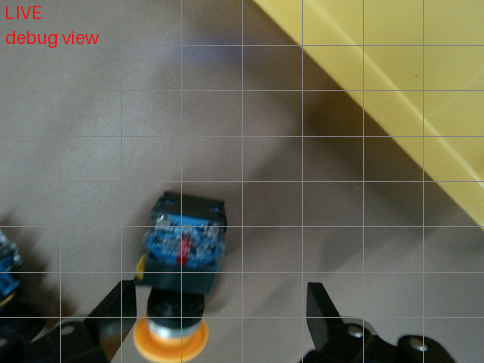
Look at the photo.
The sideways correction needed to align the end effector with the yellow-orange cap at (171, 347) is 2.6 cm to the left.
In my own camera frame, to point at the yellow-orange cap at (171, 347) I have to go down.
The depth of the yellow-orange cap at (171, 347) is 14.5 cm.
